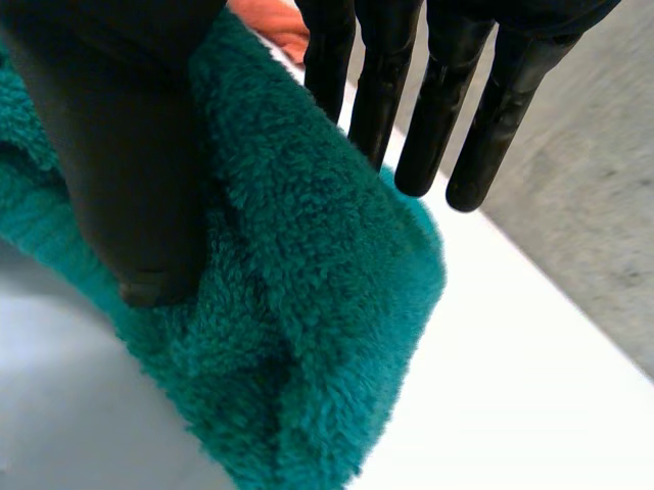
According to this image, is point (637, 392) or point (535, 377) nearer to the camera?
point (535, 377)

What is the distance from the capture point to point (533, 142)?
58.4 centimetres

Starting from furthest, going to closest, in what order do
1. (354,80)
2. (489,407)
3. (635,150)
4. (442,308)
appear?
(354,80) → (635,150) → (442,308) → (489,407)

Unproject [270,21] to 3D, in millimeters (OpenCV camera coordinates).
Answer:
(-71, -294, 535)

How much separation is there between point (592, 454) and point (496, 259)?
9.19 inches

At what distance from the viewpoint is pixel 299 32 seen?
55.8 centimetres

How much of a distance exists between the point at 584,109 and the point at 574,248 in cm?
19.0

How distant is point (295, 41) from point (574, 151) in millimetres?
415

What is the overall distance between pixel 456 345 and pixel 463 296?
0.229ft

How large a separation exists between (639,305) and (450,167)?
0.319 meters

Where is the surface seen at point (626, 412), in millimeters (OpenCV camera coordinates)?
(257, 145, 338)

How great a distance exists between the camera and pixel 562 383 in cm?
29.6

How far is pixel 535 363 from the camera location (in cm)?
29.2

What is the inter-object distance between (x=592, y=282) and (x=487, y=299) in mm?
309

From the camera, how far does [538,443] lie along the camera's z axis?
21.3cm

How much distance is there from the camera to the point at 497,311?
320 millimetres

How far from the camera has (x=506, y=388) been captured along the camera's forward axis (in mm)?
237

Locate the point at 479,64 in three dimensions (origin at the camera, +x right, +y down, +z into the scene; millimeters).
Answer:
(246, -279, 630)

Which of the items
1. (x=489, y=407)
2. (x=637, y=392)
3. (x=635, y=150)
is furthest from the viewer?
(x=635, y=150)

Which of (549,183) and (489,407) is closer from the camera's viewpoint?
(489,407)

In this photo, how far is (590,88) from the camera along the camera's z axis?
53.9 cm

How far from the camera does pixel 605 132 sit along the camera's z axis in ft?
1.734

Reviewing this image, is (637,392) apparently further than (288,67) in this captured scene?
No
